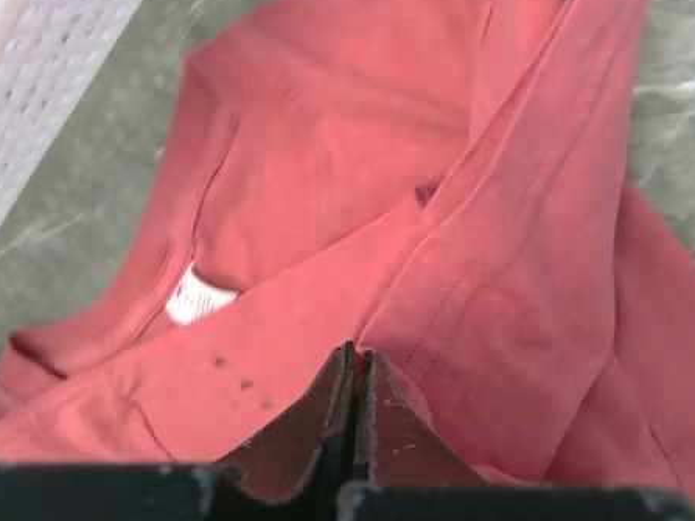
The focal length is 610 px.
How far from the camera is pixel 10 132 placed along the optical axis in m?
0.224

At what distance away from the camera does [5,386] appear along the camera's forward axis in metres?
0.306

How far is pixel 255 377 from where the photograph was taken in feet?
0.891

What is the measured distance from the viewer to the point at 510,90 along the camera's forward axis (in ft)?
0.605

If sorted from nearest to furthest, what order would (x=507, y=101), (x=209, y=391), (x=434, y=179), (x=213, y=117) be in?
(x=507, y=101) → (x=434, y=179) → (x=213, y=117) → (x=209, y=391)

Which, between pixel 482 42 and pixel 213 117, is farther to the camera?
pixel 213 117

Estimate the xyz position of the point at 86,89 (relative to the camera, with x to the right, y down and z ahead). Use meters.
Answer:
(-0.111, -0.072, 0.269)

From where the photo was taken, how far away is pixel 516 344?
19.4cm

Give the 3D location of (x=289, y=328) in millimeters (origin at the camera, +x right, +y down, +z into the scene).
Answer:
(-24, 29, 261)

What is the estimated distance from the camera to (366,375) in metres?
0.124

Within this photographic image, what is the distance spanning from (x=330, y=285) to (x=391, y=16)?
104mm

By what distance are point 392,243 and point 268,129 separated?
0.067m

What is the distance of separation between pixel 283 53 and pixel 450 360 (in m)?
0.133

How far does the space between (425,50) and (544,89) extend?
5.5 centimetres

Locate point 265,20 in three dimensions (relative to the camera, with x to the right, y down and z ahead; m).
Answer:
(-0.031, -0.090, 0.237)

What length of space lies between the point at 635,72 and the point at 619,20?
0.016 m

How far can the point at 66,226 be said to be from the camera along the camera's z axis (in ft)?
0.943

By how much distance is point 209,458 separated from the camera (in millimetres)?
289

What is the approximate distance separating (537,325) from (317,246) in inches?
3.76

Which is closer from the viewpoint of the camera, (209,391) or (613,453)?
(613,453)

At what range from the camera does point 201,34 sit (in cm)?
24.7

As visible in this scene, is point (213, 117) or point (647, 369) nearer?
point (647, 369)

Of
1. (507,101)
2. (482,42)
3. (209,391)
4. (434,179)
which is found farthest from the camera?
(209,391)
